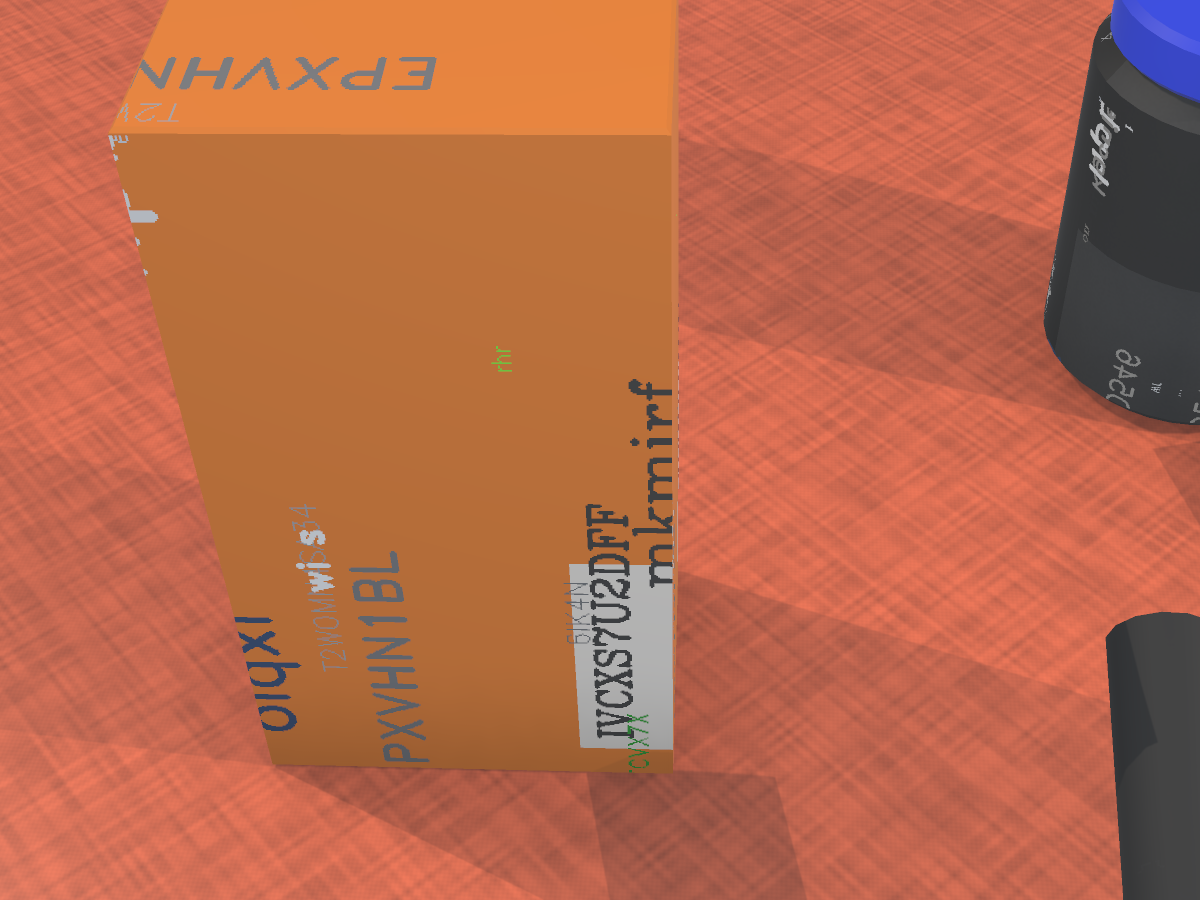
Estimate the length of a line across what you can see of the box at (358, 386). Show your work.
True size ≈ 9.2 cm
Opposite edges: (174, 386), (677, 387)
Size in pixels = sqrt((677 - 174)^2 + (387 - 386)^2) = 503 px
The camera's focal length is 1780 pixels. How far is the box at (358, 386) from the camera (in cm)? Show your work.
Depth = focal length * true size / size in pixels = 1780 * 9.2 / 503 = 32.6 cm
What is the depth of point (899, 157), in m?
0.575
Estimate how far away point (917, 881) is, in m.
0.381
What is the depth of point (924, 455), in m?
0.475
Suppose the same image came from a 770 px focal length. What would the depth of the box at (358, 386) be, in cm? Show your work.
Depth = focal length * true size / size in pixels = 770 * 9.2 / 503 = 14.1 cm
